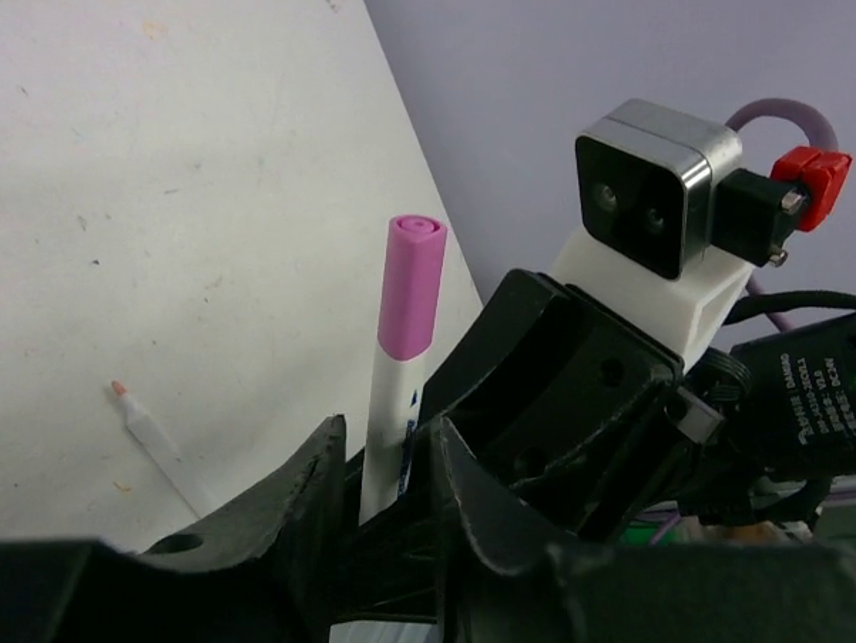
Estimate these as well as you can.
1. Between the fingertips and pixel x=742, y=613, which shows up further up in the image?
the fingertips
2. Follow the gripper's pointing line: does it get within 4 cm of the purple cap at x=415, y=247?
no
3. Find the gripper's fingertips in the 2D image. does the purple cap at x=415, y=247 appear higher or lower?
higher
